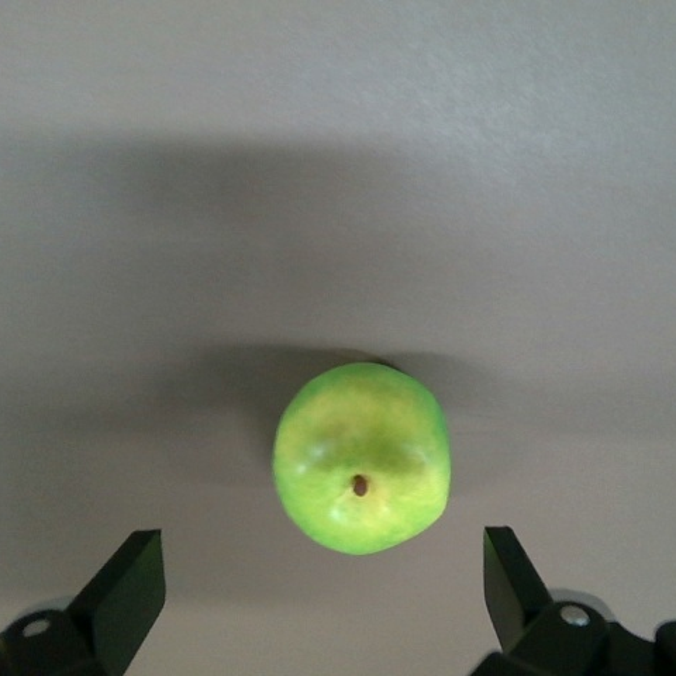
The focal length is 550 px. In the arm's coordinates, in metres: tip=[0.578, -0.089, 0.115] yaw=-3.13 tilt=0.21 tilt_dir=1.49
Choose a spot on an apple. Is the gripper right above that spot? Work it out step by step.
Apple: pixel (362, 459)
Spot straight below the gripper: (333, 449)
Offset right in the image ≈ 0.011 m
Offset up in the image ≈ -0.004 m
Image right, in the arm's axes = (cos(yaw), sin(yaw)) = (cos(-3.13), sin(-3.13)) = (-1.000, -0.012)
Image up, in the arm's axes = (-sin(yaw), cos(yaw)) = (0.012, -1.000)
Move = offset right · image right + offset up · image up = 0.011 · (-1.000, -0.012) + (-0.004) · (0.012, -1.000) = (-0.011, 0.004) m
Goal = tip + move = (0.578, -0.089) + (-0.011, 0.004) = (0.567, -0.085) m
Distance to move = √((-0.011)² + 0.004²) = 0.012 m
Lined up (within 0.02 m)? 0.012 < 0.02, so yes
